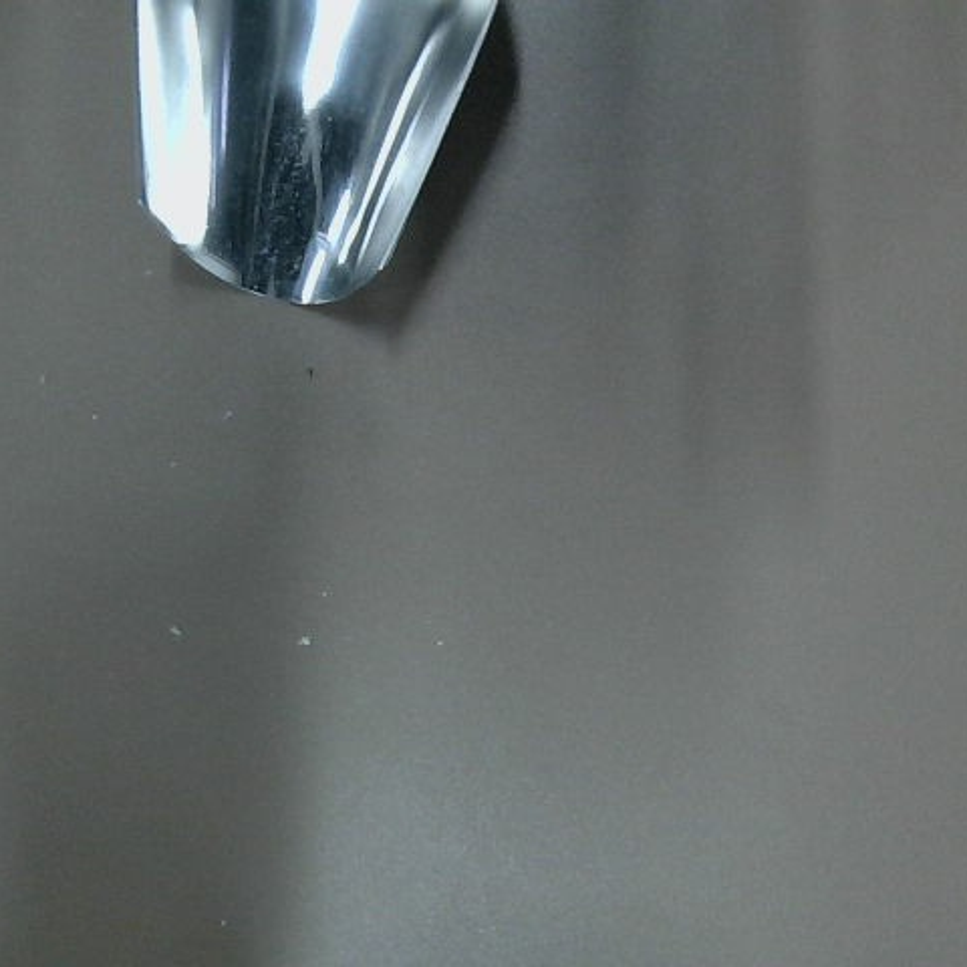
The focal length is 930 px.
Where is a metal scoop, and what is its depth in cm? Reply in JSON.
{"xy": [313, 131], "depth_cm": 25.2}
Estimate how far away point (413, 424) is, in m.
0.276
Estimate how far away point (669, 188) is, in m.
0.274
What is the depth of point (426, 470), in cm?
27.6
